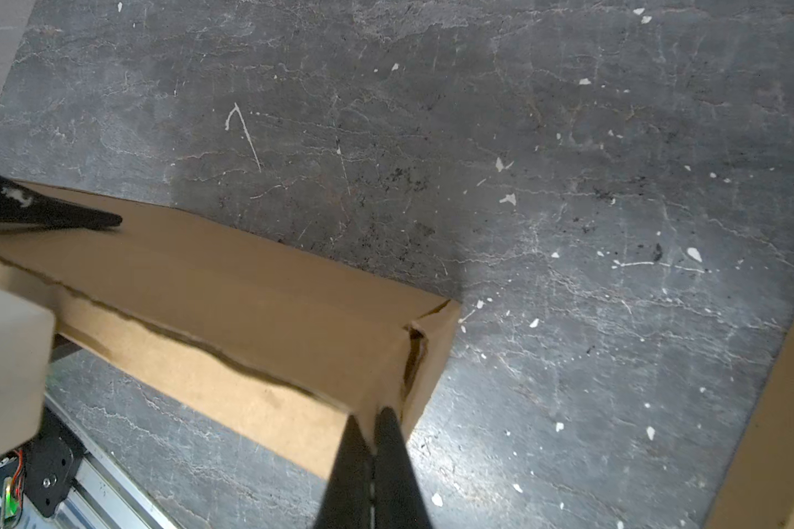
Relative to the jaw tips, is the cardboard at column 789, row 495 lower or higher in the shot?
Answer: The cardboard at column 789, row 495 is lower in the shot.
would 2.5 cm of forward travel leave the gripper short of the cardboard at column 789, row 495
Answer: yes
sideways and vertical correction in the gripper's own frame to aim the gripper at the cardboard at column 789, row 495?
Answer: It's 19.6 cm right and 10.1 cm down in the gripper's frame.
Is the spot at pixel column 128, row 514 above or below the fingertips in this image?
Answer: In the image, the spot at pixel column 128, row 514 is below the fingertips.
